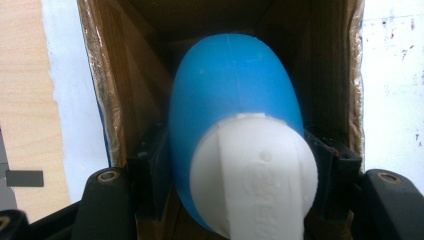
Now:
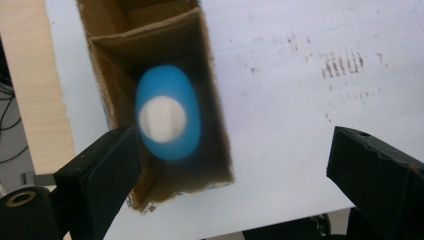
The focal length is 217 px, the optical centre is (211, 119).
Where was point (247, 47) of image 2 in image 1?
hidden
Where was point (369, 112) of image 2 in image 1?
out of view
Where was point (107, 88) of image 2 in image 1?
[111, 67]
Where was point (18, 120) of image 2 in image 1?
hidden
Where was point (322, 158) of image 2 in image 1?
hidden
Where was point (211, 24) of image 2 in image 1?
out of view
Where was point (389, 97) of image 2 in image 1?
out of view
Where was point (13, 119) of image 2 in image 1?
hidden
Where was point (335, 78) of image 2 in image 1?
out of view
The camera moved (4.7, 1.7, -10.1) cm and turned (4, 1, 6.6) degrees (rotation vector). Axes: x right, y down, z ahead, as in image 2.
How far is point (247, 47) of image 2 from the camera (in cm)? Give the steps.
Match in image 1: hidden, so can't triangulate
Depth by eye ≈ 34.7 cm
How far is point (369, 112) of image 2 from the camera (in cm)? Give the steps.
Match in image 1: out of view, so can't triangulate
Depth by eye ≈ 35.8 cm
